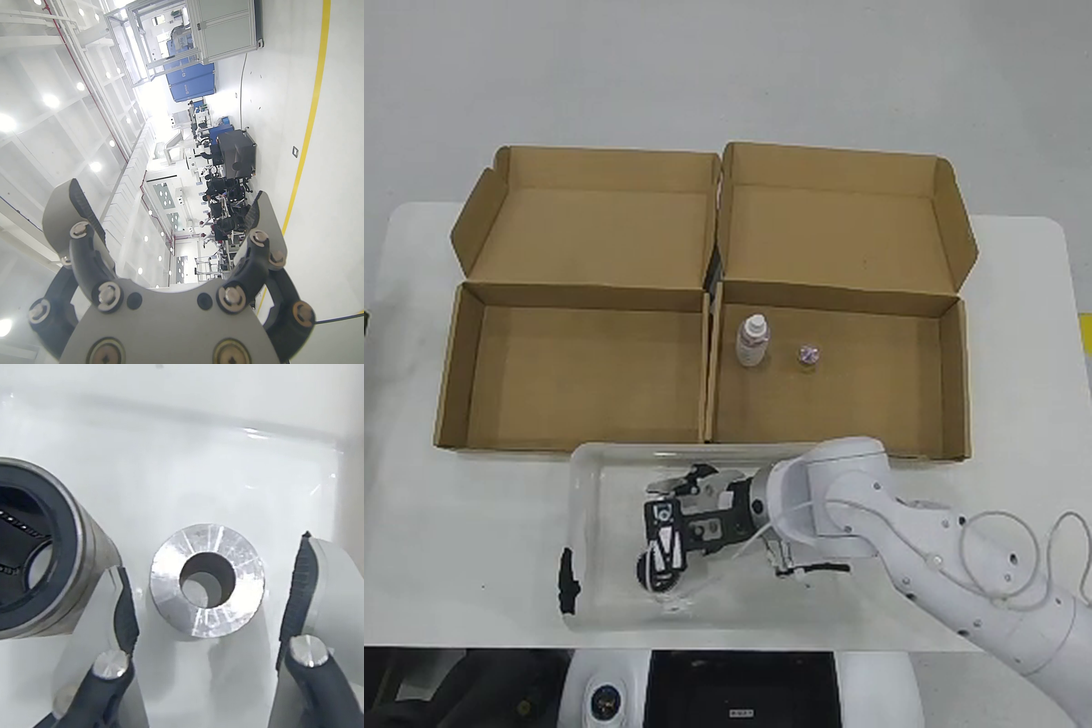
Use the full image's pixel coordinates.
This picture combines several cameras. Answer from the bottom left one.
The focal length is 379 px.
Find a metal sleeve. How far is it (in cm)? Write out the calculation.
Position in the image: (241, 579)
Edge pixels: (149, 581), (264, 581)
Apparent span = 264 - 149 = 115 px
Real span ≈ 3.8 cm
Distance = focal length × real span / apparent span = 379 × 3.8 / 115 = 12.5 cm
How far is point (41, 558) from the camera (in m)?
0.169
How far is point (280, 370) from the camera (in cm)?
15.0
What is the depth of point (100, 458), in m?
0.182
